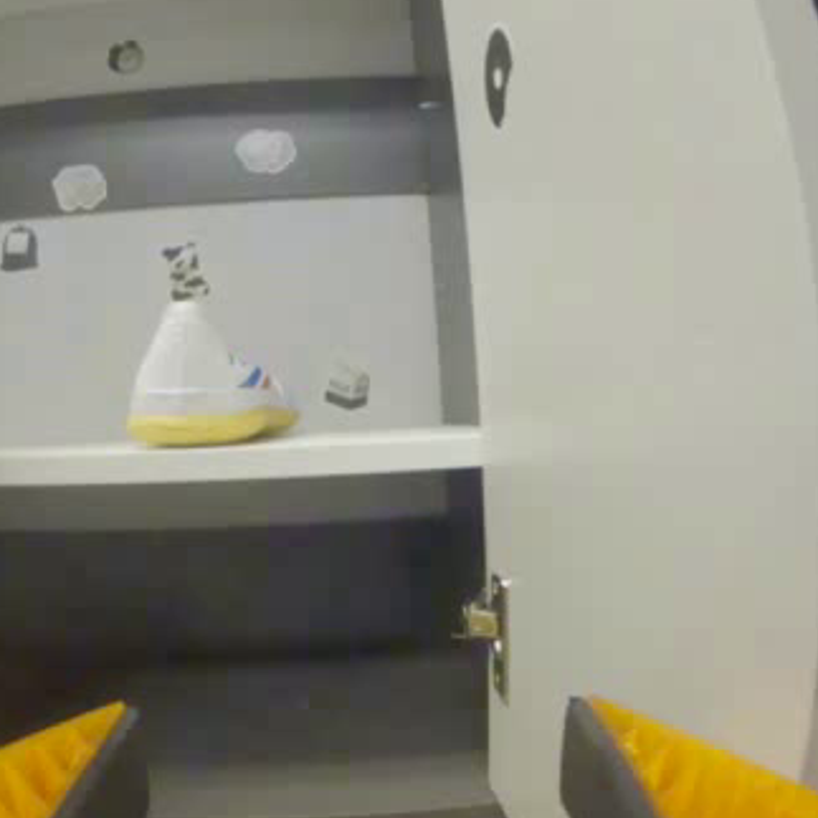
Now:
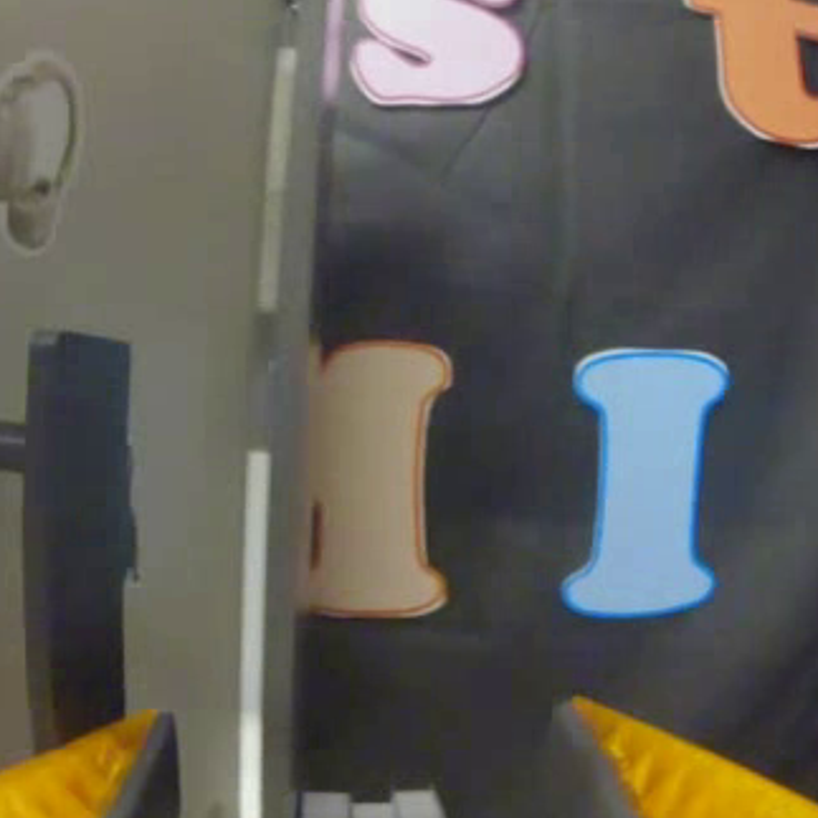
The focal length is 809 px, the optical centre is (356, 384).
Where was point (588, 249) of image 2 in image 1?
hidden
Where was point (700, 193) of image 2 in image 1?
hidden
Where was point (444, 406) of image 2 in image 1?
hidden
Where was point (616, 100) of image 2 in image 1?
out of view
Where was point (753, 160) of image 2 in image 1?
out of view
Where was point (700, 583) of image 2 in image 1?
hidden
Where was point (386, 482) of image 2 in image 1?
hidden
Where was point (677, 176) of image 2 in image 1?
hidden
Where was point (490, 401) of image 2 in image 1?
hidden
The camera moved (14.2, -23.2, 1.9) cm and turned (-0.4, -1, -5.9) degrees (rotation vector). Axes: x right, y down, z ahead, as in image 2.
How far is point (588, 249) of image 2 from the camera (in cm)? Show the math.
In image 1: hidden, so can't triangulate
Depth by eye: about 81.0 cm
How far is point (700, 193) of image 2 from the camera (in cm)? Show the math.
In image 1: hidden, so can't triangulate
Depth by eye: about 80.2 cm
